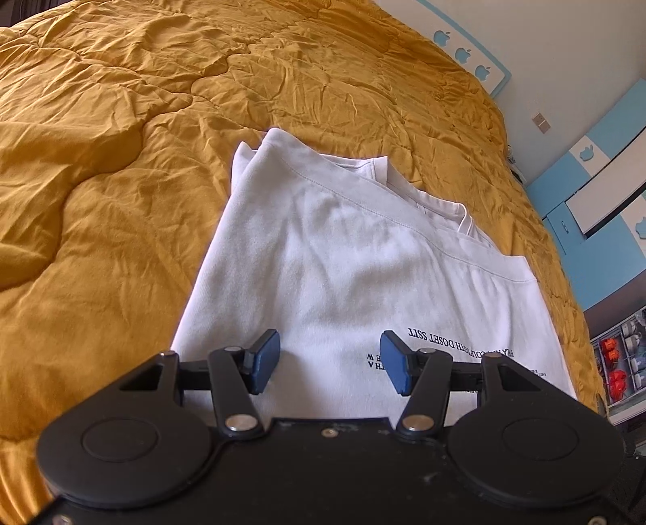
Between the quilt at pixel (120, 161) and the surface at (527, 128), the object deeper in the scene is the surface at (527, 128).
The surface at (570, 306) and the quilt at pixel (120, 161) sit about ninety-six centimetres from each other.
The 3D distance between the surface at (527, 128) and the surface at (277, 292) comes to two hundred forty-six centimetres.
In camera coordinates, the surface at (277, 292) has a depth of eighteen centimetres.
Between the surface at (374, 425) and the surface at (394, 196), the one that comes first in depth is the surface at (374, 425).
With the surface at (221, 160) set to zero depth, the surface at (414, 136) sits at thirty-two centimetres.
